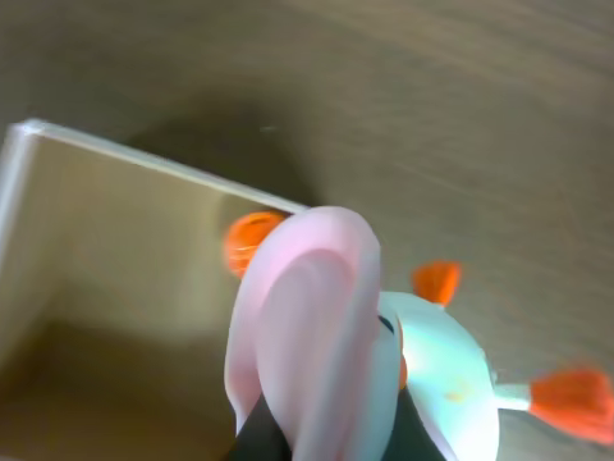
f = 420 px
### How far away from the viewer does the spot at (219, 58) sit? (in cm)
Approx. 31.4 cm.

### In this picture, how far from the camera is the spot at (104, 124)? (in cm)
Approx. 30.8 cm.

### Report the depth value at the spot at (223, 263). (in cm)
Approx. 32.2 cm.

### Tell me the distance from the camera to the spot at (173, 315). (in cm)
Approx. 32.0 cm.

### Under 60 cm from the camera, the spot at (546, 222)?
Yes.

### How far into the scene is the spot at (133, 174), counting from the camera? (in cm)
Approx. 31.1 cm.

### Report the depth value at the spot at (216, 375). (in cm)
Approx. 32.7 cm.

